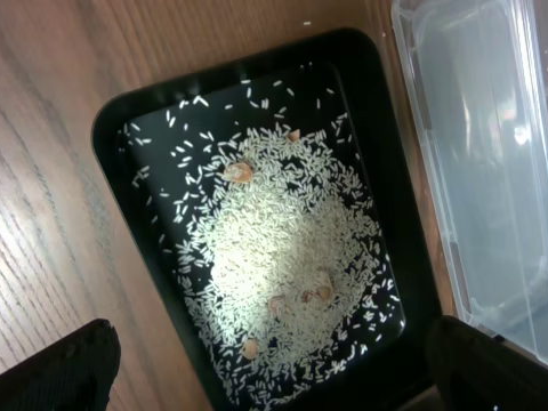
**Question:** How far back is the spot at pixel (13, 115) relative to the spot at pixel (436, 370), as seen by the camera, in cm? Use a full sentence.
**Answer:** Behind the spot at pixel (436, 370), at a greater camera distance, sits the spot at pixel (13, 115), by 12.6cm.

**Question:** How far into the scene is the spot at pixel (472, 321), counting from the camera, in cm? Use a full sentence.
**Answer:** The camera sees the spot at pixel (472, 321) at a depth of 36.1cm.

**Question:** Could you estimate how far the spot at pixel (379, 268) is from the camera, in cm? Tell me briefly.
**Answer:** The spot at pixel (379, 268) sits 31.9cm from the camera.

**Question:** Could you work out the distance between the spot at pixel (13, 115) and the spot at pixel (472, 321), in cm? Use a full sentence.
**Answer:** The distance from the spot at pixel (13, 115) to the spot at pixel (472, 321) is 41.3cm.

